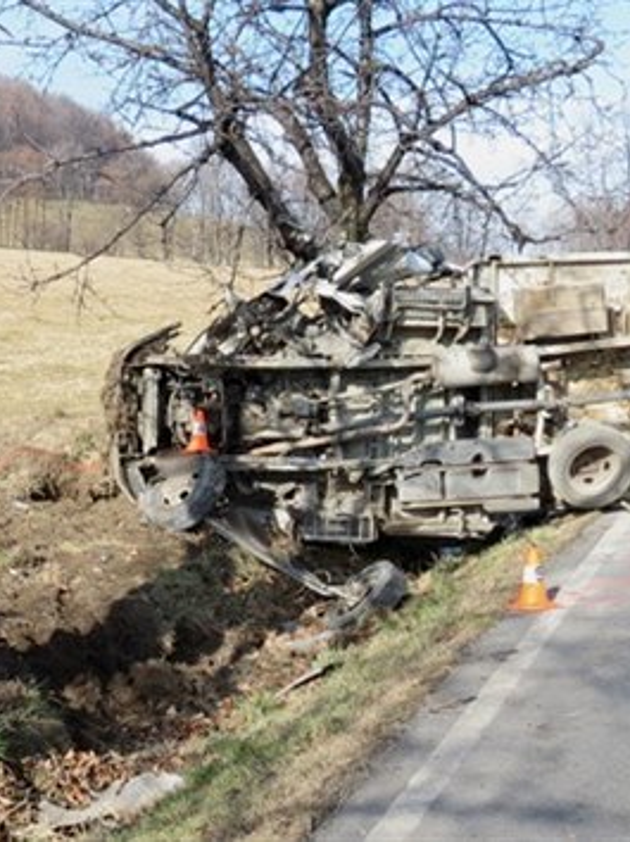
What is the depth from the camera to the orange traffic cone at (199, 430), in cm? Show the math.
Edge pixels: (198, 406), (198, 454)
True span across the view: about 36.0 cm
Apparent span = 454 - 406 = 48 px
Focal length: about 1280 px
Distance from the camera = focal length * true span / apparent span = 1280 * 36.0 / 48 = 960.0 cm
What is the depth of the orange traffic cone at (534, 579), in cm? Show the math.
Edge pixels: (528, 546), (547, 610)
True span across the view: about 38.4 cm
Apparent span = sqrt((547 - 528)^2 + (610 - 546)^2) = 67 px
Distance from the camera = focal length * true span / apparent span = 1280 * 38.4 / 67 = 733.6 cm
